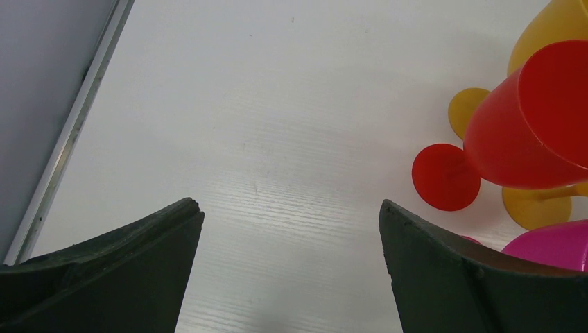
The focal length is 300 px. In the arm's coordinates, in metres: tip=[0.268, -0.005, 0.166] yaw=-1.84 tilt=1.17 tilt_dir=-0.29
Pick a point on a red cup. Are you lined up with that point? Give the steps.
Red cup: pixel (525, 140)
Spot straight below the gripper: (288, 230)
Offset right in the image ≈ 0.130 m
Offset up in the image ≈ 0.037 m
Image right, in the arm's axes = (cos(yaw), sin(yaw)) = (cos(-1.84), sin(-1.84)) = (-0.266, -0.964)
Image up, in the arm's axes = (-sin(yaw), cos(yaw)) = (0.964, -0.266)
Move = offset right × image right + offset up × image up = 0.130 × (-0.266, -0.964) + 0.037 × (0.964, -0.266) = (0.001, -0.135) m
Goal = tip + move = (0.268, -0.005) + (0.001, -0.135) = (0.269, -0.140) m
Length of the move = √(0.001² + (-0.135)²) = 0.135 m
Lined up (within 0.02 m)? 0.135 ≥ 0.02, so no
